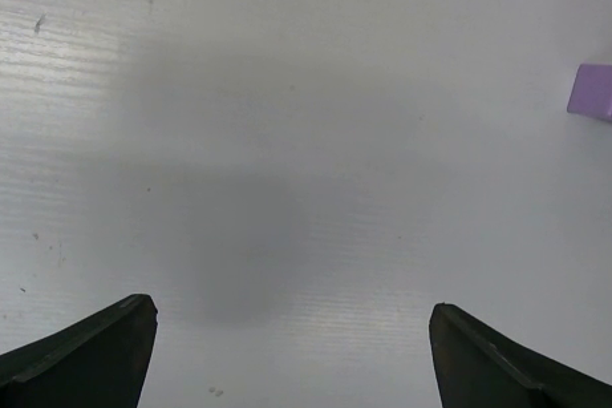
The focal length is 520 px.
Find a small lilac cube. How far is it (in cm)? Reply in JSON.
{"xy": [598, 81], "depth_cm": 31.3}
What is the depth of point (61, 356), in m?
0.096
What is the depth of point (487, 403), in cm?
10.3
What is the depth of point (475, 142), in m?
0.314
